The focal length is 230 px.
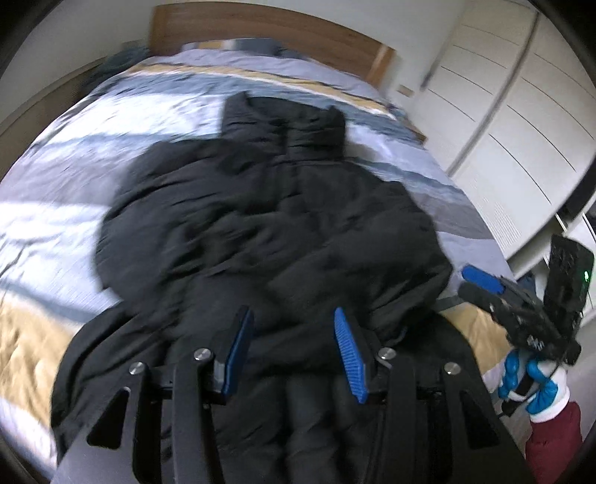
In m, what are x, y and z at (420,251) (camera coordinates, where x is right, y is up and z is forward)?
(0.139, -0.002, 0.228)

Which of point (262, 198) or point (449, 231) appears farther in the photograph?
point (449, 231)

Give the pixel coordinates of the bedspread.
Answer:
[56, 194]

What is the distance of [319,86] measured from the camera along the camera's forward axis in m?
1.052

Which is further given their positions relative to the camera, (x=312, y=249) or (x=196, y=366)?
(x=312, y=249)

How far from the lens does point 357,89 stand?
3.833 feet

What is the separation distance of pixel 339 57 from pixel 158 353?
1.903 metres

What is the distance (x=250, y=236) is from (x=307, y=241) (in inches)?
2.16

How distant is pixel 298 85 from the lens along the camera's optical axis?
3.196ft

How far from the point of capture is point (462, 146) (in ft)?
4.050

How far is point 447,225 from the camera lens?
519mm

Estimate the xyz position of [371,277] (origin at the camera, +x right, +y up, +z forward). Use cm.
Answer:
(7.0, -2.6, 20.3)

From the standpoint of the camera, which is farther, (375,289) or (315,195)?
(315,195)

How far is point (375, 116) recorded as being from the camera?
3.252 ft

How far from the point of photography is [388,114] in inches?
43.32

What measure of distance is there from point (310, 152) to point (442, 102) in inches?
71.68

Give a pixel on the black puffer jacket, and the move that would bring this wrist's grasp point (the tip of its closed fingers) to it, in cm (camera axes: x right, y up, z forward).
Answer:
[268, 223], offset (-2.5, 5.9, 8.5)

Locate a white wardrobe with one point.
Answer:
(502, 111)

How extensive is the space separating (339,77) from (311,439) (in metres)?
1.632

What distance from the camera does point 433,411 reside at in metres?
0.051

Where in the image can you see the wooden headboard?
(260,29)
